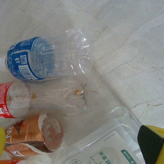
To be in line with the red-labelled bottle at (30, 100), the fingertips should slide 0.062 m left.
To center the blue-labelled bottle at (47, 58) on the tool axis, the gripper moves 0.030 m left and 0.024 m up.
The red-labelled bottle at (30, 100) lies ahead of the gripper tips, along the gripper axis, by 0.105 m.
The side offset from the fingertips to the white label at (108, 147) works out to 0.048 m right.
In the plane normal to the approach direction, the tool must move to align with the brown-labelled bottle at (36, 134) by 0.048 m left and 0.076 m down.
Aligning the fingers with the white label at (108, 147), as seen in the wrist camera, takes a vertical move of 0.075 m down.
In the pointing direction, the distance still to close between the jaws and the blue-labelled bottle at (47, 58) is 0.100 m.
